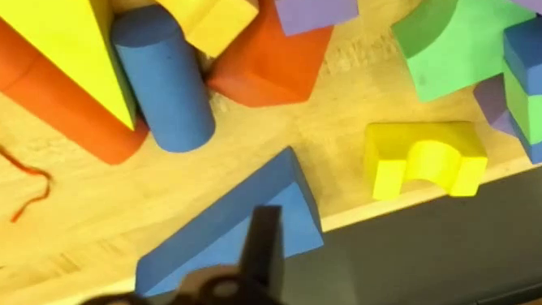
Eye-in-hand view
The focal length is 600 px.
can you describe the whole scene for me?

a bunch of brightly colored shapes in blue, yellow, red, green and purple are spread over a light, wood-grained surface. a dark gripper part pokes in from the bottom, and there's a dark grey area past the surface's edge at the lower right. a thin red string lies over on the left.

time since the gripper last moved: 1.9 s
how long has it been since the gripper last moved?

it's been 1.9 seconds since the gripper last moved.

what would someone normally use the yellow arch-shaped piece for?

it's normally used as a toy block for building and stacking things.

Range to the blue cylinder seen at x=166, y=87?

31.3 cm

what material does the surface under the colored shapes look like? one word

wood

